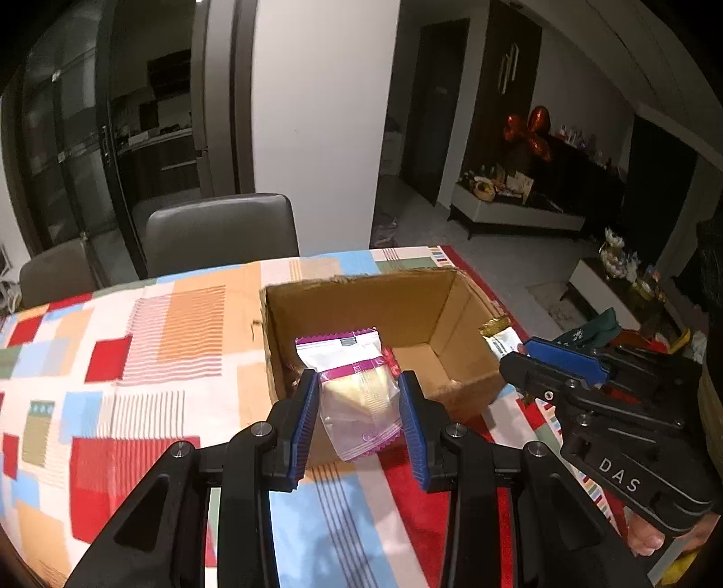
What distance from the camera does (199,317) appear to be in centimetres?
42.1

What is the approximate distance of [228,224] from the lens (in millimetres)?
547

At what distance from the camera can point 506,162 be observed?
2.10 metres

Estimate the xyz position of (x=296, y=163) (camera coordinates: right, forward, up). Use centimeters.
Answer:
(-27.4, 109.8, 64.1)

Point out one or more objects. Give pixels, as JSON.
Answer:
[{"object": "purple-edged clear snack packet", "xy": [357, 389]}]

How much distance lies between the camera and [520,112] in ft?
5.69

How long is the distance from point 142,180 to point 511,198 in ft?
12.63

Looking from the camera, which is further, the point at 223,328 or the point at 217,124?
the point at 217,124

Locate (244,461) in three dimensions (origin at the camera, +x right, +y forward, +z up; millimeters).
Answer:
(-31, 63, -42)

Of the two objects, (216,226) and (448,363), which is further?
(216,226)

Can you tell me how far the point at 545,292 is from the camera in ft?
5.95

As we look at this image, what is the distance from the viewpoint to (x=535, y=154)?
5.899ft

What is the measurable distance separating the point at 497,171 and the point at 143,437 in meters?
2.82

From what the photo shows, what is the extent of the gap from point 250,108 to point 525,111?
2.38 metres

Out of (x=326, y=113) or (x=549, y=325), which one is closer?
(x=326, y=113)

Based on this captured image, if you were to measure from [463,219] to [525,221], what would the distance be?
66.2 centimetres

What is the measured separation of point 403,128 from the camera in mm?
2890

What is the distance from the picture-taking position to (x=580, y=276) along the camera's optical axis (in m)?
1.50
